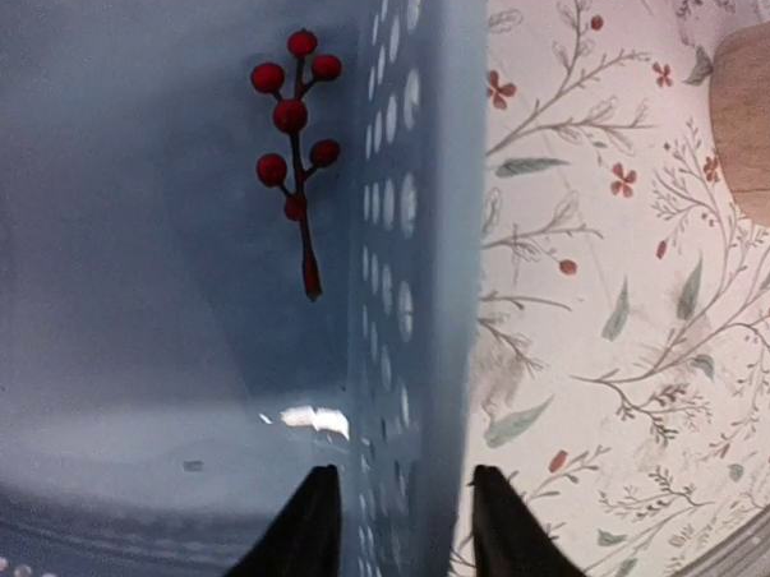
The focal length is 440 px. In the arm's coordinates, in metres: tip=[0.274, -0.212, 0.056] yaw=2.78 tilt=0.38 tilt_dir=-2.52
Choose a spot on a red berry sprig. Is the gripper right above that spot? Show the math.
Red berry sprig: at (290, 116)
Where the gripper would land: (406, 485)
Offset right in the picture ≈ -0.025 m
Offset up in the picture ≈ 0.091 m
Picture right, in the arm's axes = (cos(yaw), sin(yaw)) = (cos(2.78), sin(2.78)) = (-0.935, 0.354)
Picture up, in the arm's axes = (-sin(yaw), cos(yaw)) = (-0.354, -0.935)
Move = offset right × picture right + offset up × picture up = -0.025 × (-0.935, 0.354) + 0.091 × (-0.354, -0.935) = (-0.009, -0.094) m
Target = tip + move = (0.274, -0.212) + (-0.009, -0.094) = (0.265, -0.306) m
Length of the move = √((-0.009)² + (-0.094)²) = 0.094 m
Lined up (within 0.02 m)? 0.094 ≥ 0.02, so no
